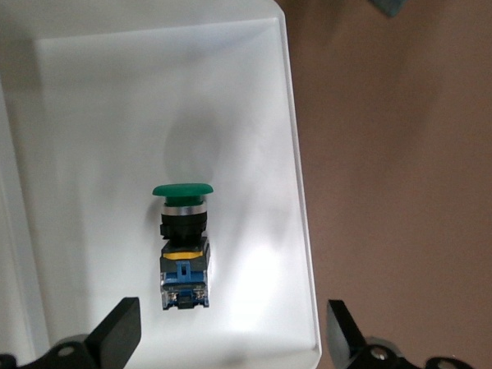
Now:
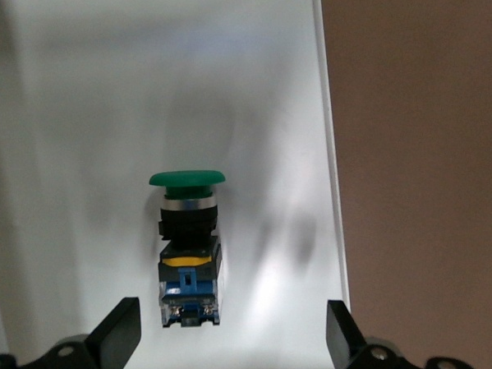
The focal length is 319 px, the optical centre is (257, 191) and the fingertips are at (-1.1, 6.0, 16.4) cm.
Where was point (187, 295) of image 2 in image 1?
[183, 283]
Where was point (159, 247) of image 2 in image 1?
[161, 245]
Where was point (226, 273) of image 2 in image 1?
[214, 264]
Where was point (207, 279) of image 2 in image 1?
[199, 269]
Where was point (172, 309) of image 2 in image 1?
[171, 295]
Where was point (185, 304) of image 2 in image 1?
[181, 291]
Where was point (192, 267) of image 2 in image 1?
[187, 260]
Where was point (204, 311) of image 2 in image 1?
[196, 296]
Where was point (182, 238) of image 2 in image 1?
[179, 237]
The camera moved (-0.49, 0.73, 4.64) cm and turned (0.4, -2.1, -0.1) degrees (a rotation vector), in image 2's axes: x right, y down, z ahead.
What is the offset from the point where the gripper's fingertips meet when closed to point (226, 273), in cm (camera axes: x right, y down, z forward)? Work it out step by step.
Match in image 1: (214, 264)
Lens distortion: small
Without the rotation = (214, 264) rotated by (-0.4, 2.1, 0.1) degrees = (226, 266)
Shift in y = 266 - 273 = -7 px, too small to triangulate
Depth by eye ≈ 21.0 cm
Right of the camera = (x - centre x) * depth / focal length = (226 - 257) * 21.0 / 319 = -2.0 cm
Down from the camera = (y - centre y) * depth / focal length = (273 - 191) * 21.0 / 319 = 5.4 cm
From the fingertips = (right, down, depth) - fingertips = (-2.0, 5.4, 21.0) - (-1.1, 6.0, 16.4) = (-0.9, -0.6, 4.6) cm
If I closed now, would that point be between the fingertips? no
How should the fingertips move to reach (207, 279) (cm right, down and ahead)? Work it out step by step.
Match in image 1: (199, 269)
Lens distortion: small
Without the rotation = (199, 269) rotated by (-0.4, 2.1, 0.1) degrees = (211, 271)
Shift in y = 271 - 279 = -8 px, too small to triangulate
Depth by eye ≈ 17.0 cm
Right of the camera = (x - centre x) * depth / focal length = (207 - 257) * 17.0 / 319 = -2.7 cm
Down from the camera = (y - centre y) * depth / focal length = (279 - 191) * 17.0 / 319 = 4.7 cm
From the fingertips = (right, down, depth) - fingertips = (-2.7, 4.7, 17.0) - (-1.1, 6.0, 16.4) = (-1.6, -1.3, 0.6) cm
If I closed now, would that point be between the fingertips? maybe
